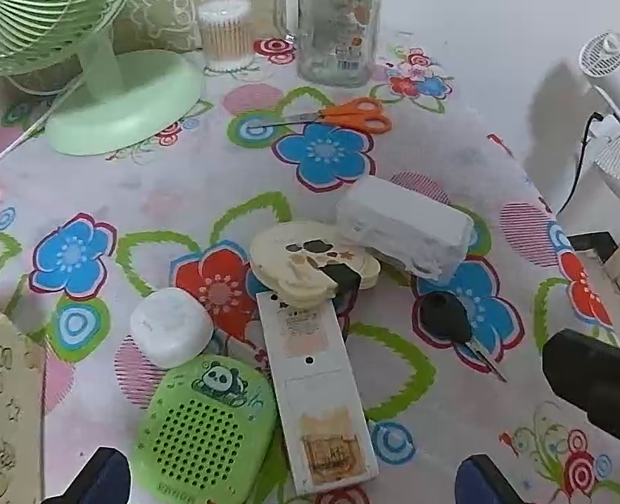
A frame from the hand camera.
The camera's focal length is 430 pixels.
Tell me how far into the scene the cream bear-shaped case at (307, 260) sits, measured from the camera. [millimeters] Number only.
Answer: 263
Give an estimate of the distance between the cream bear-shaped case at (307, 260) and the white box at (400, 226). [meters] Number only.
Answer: 0.061
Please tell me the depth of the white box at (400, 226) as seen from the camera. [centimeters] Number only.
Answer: 26.4
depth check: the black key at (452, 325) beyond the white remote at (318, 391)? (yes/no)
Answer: Yes
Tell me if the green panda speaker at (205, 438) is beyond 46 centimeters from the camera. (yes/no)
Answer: No
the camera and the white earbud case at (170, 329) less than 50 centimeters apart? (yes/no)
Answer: Yes
